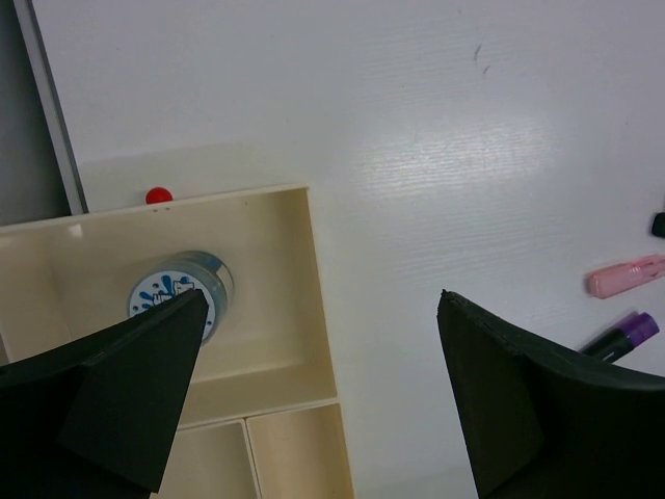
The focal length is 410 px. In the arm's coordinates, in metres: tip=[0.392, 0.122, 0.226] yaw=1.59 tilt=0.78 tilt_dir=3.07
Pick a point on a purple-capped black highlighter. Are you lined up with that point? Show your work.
Purple-capped black highlighter: pixel (636, 327)
Spot straight below the gripper: (306, 248)
Gap right in the picture ≈ 0.327 m
Gap up in the picture ≈ -0.084 m
Picture right, in the arm's axes = (cos(yaw), sin(yaw)) = (cos(1.59), sin(1.59)) = (-0.019, 1.000)
Picture up, in the arm's axes = (-sin(yaw), cos(yaw)) = (-1.000, -0.019)
Move = gap right × picture right + gap up × picture up = 0.327 × (-0.019, 1.000) + (-0.084) × (-1.000, -0.019) = (0.078, 0.329) m
New position = tip + move = (0.392, 0.122) + (0.078, 0.329) = (0.470, 0.451) m
Length of the move = √(0.078² + 0.329²) = 0.338 m
Lined up (within 0.02 m)? 0.338 ≥ 0.02, so no
